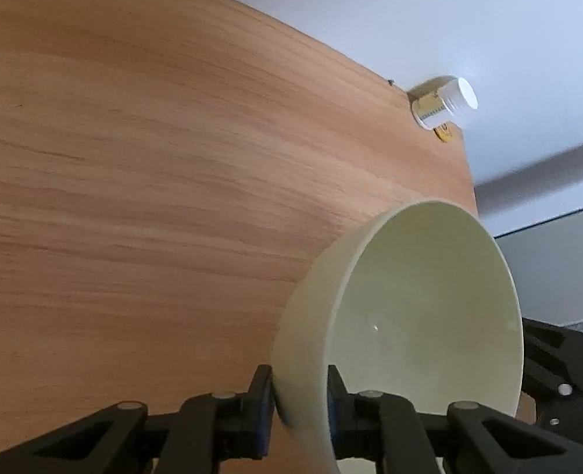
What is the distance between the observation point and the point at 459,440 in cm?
8.0

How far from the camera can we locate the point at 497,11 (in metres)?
0.349

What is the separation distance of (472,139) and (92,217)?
21.07 inches

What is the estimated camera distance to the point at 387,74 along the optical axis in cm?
45.8

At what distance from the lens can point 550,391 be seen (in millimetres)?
175

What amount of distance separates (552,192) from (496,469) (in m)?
0.788

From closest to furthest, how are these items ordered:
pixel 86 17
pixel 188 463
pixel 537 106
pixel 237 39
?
pixel 188 463, pixel 86 17, pixel 237 39, pixel 537 106

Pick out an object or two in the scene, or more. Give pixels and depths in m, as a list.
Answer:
- bowl (421, 313): 0.189 m
- table (65, 196): 0.226 m

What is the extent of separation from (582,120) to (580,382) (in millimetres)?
501

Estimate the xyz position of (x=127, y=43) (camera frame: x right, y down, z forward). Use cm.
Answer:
(-11.7, -13.9, 27.3)

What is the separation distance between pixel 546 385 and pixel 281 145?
0.256 meters

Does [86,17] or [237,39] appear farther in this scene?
[237,39]

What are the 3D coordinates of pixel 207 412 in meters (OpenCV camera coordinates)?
(-0.019, 0.038, 0.089)

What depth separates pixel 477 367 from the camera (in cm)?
17.8

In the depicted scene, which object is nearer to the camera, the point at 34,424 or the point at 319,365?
the point at 319,365

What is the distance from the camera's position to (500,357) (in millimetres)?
172

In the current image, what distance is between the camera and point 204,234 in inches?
11.00

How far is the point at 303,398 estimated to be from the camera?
10.6cm
